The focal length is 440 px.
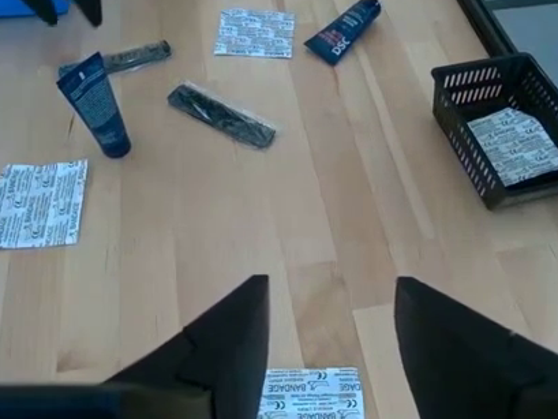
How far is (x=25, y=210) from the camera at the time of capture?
41.5 cm

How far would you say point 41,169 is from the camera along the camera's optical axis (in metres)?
0.44

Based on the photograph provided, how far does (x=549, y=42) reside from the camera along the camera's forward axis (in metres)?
1.80

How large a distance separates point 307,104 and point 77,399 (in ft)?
1.54

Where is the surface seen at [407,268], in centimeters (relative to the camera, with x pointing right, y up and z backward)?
(11.3, -5.1, -38.3)

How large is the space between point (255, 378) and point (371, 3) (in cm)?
54.2

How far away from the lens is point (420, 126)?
1.532ft

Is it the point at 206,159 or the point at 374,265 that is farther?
the point at 206,159

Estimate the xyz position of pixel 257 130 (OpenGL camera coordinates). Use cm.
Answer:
(-2.2, 8.2, -46.3)

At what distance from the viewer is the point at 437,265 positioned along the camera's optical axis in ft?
1.26

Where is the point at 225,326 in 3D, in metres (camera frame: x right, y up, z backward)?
(-0.009, -0.020, -0.076)

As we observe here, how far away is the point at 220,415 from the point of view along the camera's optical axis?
2.38 inches

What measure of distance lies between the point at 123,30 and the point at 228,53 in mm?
135

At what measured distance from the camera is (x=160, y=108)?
48.1 centimetres

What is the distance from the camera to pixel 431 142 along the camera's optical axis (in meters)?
0.46

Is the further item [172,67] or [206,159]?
[172,67]

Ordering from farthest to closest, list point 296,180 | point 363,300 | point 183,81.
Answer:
point 183,81, point 296,180, point 363,300

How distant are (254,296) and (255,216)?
12.68 inches

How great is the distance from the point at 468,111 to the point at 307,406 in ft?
1.13

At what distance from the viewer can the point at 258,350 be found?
0.283 ft

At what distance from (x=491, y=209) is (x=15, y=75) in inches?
20.66

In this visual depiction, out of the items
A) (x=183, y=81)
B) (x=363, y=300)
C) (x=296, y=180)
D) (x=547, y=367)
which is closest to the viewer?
(x=547, y=367)

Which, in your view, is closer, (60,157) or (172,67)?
(60,157)
